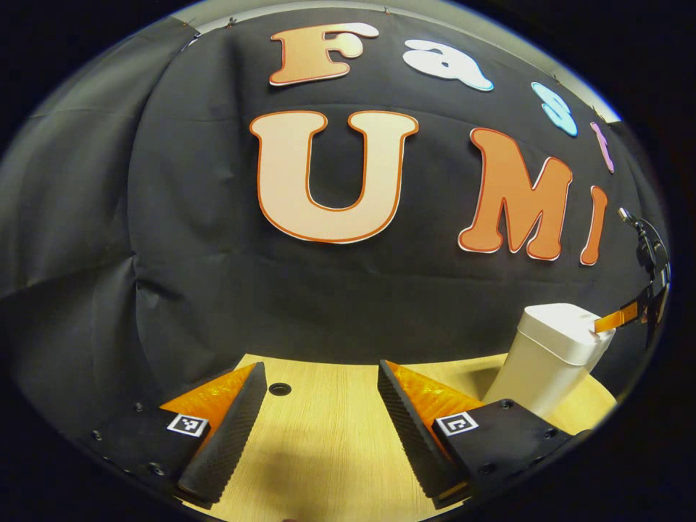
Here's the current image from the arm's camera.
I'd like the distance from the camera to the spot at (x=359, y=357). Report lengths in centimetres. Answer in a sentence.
The distance from the camera to the spot at (x=359, y=357) is 61.7 cm.
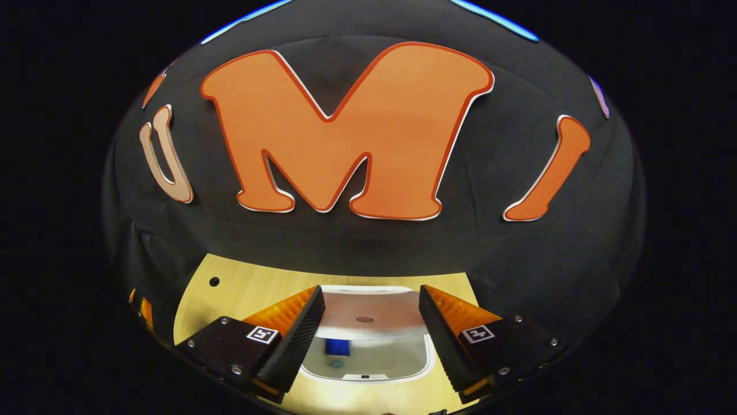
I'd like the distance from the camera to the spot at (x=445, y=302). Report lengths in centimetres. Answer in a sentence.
The distance from the camera to the spot at (x=445, y=302) is 10.5 cm.
